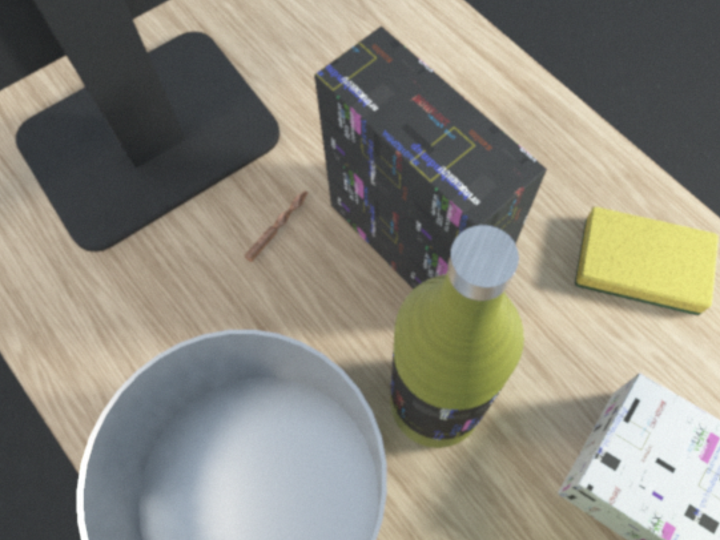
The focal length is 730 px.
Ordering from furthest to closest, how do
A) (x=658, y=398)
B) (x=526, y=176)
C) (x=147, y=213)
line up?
(x=147, y=213) > (x=658, y=398) > (x=526, y=176)

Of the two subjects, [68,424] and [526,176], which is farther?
[68,424]

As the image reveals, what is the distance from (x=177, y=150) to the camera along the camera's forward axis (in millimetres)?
691

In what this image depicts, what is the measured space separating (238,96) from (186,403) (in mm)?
302

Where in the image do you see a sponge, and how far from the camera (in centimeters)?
(647,261), 62.1 centimeters

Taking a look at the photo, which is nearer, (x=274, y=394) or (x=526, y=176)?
(x=526, y=176)

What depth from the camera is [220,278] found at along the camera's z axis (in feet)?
2.135

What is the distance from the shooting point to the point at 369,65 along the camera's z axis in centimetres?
49.5

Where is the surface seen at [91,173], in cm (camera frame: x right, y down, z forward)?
(-25.3, -9.1, 68.4)

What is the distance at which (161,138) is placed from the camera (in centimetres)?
67.3

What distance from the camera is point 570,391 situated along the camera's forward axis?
606 mm

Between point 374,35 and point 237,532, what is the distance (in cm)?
38.5

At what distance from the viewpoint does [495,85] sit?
0.722m

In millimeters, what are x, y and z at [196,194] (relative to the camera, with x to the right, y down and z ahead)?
(-153, -70, 679)

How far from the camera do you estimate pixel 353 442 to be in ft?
1.936

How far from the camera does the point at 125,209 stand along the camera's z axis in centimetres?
66.8

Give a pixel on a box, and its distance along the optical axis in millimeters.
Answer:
(703, 484), 512 millimeters

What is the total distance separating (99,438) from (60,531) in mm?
907

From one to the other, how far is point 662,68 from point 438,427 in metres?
1.359
